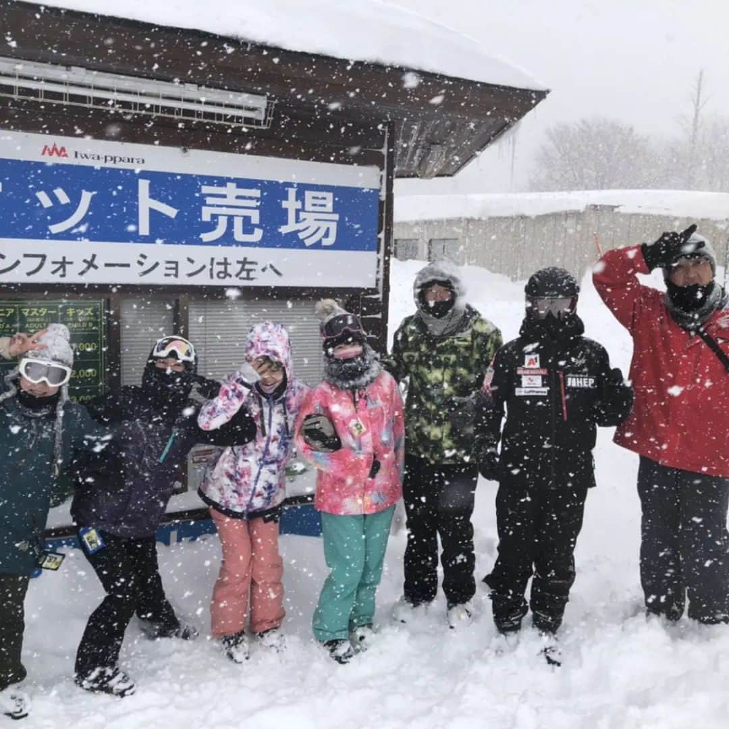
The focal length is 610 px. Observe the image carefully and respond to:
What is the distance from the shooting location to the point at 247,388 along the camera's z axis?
3.25 meters

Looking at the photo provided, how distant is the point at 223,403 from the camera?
3217 millimetres

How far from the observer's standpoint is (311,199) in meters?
4.33

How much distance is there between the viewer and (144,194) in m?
3.85

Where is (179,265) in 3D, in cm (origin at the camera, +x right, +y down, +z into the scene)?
(-121, -65, 400)

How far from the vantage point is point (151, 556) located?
3.40 metres

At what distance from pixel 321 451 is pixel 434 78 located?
238 centimetres

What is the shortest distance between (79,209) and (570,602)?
3.91m

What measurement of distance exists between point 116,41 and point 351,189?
185 centimetres

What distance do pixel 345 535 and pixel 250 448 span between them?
0.72m

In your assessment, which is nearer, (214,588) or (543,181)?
(214,588)

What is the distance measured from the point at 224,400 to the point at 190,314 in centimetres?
117

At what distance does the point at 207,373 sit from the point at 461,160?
3.31 m

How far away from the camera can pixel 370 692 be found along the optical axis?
3076 mm

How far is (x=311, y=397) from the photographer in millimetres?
3410

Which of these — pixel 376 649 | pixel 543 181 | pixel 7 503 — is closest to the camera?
pixel 7 503

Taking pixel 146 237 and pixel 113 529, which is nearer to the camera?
pixel 113 529

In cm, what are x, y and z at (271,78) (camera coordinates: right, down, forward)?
(-53, -163, 347)

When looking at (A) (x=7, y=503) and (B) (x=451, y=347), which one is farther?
(B) (x=451, y=347)

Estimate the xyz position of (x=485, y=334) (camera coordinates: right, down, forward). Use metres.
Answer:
(0.72, -0.18, 3.62)

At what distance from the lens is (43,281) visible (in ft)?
12.0

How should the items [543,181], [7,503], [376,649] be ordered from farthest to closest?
[543,181] → [376,649] → [7,503]

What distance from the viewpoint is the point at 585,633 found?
3463 mm
